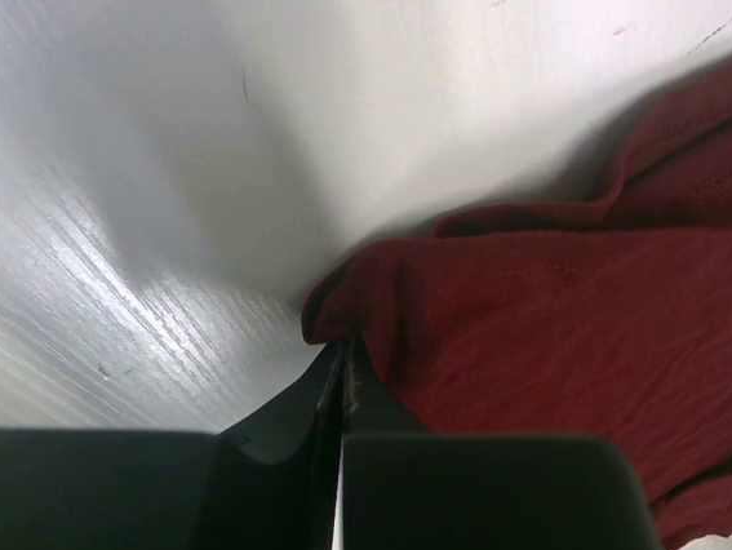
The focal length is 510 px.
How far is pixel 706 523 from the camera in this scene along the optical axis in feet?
1.543

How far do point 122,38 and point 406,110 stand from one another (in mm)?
58

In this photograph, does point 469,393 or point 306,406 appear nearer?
point 306,406

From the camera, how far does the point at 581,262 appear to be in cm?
15.0

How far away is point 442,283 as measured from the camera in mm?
138

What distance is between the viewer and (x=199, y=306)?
0.125 m

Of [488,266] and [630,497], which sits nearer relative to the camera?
[630,497]

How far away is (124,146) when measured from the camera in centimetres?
9.7

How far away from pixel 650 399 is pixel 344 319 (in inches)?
7.92

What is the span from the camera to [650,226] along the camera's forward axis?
15.4cm

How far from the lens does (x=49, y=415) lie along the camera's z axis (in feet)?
0.419

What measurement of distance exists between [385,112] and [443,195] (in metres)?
0.030

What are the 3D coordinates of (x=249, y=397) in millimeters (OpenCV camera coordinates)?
(-35, 37, 152)

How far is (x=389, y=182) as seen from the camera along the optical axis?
125 mm

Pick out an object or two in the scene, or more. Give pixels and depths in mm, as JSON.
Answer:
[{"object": "hem", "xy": [366, 292], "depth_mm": 134}]

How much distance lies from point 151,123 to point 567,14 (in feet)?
0.307

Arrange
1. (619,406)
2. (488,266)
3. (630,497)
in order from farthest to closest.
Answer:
(619,406) > (488,266) > (630,497)

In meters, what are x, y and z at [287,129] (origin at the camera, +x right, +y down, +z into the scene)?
(-0.017, -0.030, 0.107)
